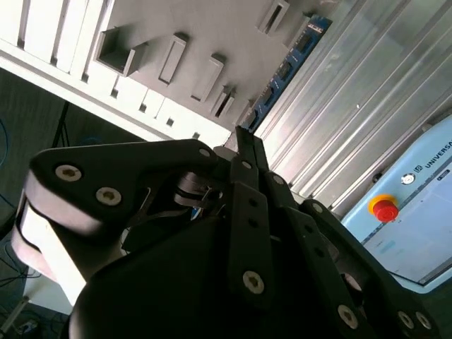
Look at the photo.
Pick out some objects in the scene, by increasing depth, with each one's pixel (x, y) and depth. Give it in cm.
gray rectangular bracket: [273, 15], 28.0 cm
gray rectangular bracket: [297, 32], 28.8 cm
gray metal board: [228, 29], 30.7 cm
gray rectangular bracket: [109, 53], 31.2 cm
gray rectangular bracket: [172, 56], 31.6 cm
gray rectangular bracket: [214, 66], 32.0 cm
gray metal board: [381, 72], 32.7 cm
gray rectangular bracket: [225, 99], 33.7 cm

